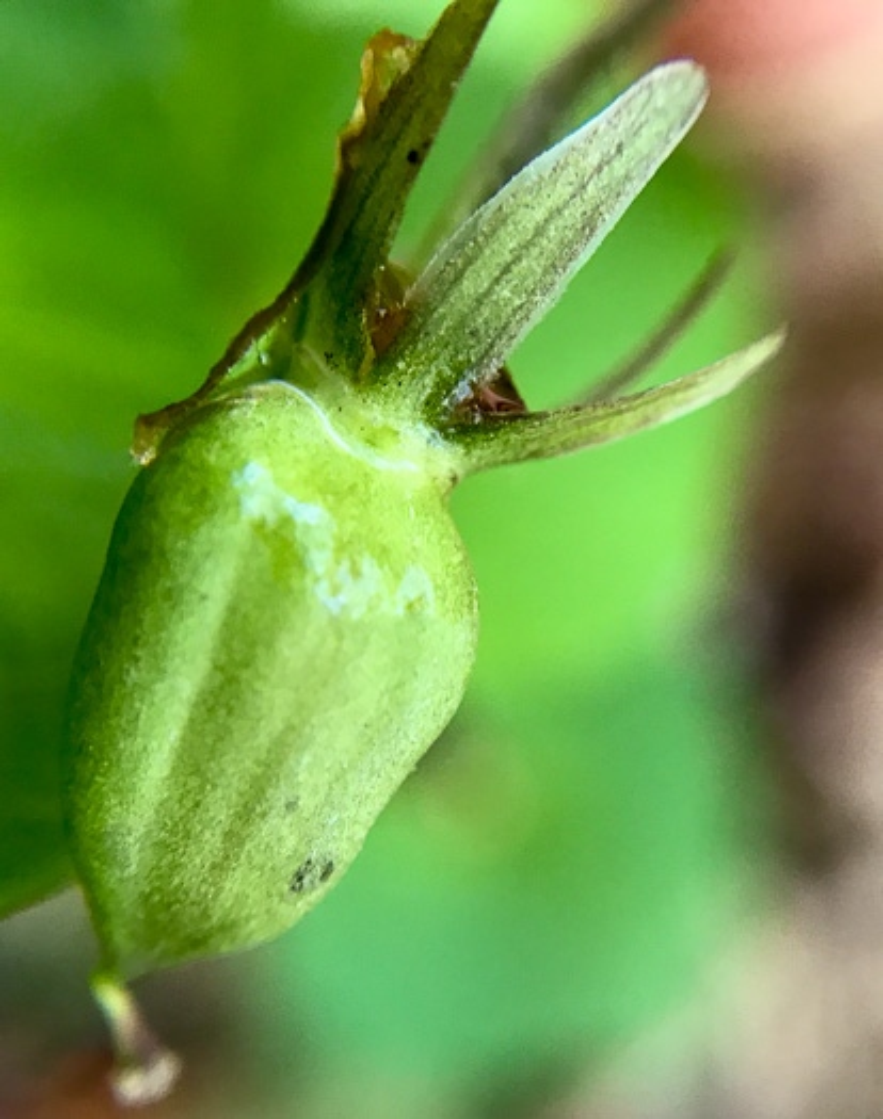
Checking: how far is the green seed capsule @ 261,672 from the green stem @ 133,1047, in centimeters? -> about 1.0 cm
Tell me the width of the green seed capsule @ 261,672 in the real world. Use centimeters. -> about 0.7 cm
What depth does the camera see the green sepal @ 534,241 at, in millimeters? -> about 34 mm
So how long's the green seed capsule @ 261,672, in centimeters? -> about 1.1 cm
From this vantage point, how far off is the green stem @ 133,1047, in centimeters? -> about 3.7 cm
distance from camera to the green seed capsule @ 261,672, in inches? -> about 1.3 in
